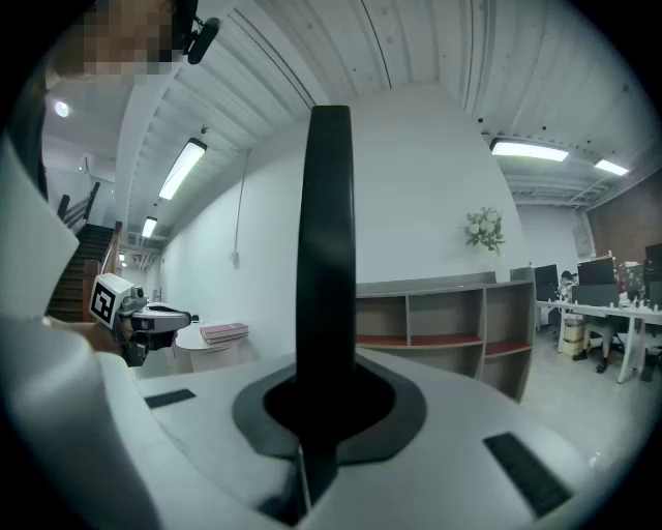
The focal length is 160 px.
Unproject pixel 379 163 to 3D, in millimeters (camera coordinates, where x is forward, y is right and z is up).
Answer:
(810, 275, 612)

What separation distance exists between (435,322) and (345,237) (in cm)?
77.2

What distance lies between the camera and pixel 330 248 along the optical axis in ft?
0.213

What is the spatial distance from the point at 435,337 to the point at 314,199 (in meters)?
0.760

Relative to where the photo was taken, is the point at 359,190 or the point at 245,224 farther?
the point at 245,224

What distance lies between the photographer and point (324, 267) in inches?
2.52

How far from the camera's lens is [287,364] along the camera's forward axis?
0.240 feet

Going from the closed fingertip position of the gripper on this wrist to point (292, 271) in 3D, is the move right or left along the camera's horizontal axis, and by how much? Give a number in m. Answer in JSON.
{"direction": "left", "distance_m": 0.254}

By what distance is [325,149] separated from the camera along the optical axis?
72 mm

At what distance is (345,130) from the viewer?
71 millimetres

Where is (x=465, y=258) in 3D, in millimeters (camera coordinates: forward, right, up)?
(589, 611, 36)

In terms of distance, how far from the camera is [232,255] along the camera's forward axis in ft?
4.099

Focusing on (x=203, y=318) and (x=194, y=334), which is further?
(x=203, y=318)

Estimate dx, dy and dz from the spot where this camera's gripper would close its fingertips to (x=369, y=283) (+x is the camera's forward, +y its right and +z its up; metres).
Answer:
(0.650, 0.190, -0.031)

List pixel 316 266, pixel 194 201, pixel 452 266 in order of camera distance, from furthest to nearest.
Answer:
pixel 194 201 > pixel 452 266 > pixel 316 266

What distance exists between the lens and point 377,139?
2.723ft

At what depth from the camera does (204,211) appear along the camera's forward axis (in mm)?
1774

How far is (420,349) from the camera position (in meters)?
0.628

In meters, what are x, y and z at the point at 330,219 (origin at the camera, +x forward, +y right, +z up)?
(0.066, -0.001, 0.020)

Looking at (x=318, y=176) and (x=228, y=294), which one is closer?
(x=318, y=176)

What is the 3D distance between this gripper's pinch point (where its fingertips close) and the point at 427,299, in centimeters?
70.5

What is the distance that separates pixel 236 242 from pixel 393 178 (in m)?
1.359

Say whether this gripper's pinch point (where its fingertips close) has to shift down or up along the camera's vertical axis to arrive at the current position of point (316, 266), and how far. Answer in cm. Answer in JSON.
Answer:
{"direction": "up", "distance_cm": 5.3}

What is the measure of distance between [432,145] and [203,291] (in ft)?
8.098

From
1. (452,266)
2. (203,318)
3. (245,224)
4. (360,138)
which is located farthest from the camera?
(203,318)

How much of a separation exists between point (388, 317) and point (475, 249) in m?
0.524

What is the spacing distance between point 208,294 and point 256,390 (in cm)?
196.0
